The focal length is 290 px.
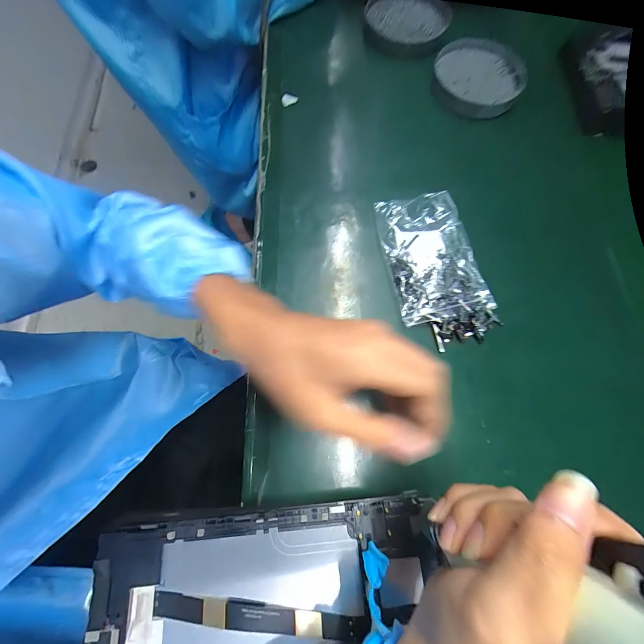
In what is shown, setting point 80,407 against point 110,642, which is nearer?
point 110,642

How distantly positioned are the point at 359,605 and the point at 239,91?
0.744 metres

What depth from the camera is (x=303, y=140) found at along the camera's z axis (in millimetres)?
856

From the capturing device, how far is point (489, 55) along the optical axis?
15.38 inches

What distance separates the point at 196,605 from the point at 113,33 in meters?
0.691

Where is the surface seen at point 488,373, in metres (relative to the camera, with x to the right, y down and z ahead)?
(0.159, 0.049, 0.278)

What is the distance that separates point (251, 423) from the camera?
0.253 m

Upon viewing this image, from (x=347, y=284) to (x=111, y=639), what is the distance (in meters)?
0.312

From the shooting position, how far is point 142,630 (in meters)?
0.193

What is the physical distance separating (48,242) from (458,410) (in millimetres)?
362

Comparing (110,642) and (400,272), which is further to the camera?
(400,272)

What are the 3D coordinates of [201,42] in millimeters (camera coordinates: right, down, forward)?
(-187, -434, 455)

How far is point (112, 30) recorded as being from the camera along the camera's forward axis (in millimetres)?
424

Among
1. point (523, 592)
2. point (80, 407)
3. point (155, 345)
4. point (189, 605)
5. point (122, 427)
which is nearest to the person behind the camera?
point (523, 592)

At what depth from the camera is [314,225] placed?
31.3cm

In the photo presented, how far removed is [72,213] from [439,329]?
1.094ft

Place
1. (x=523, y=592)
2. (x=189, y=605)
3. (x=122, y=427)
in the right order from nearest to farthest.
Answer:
(x=523, y=592)
(x=189, y=605)
(x=122, y=427)

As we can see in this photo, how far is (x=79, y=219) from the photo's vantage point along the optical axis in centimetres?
24.0

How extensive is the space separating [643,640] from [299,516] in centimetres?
17.8

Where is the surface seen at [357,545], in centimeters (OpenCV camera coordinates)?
(2.5, 15.9, 20.9)

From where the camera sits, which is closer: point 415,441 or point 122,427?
point 415,441

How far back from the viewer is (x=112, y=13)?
1.363 ft

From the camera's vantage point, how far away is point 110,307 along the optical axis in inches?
29.52
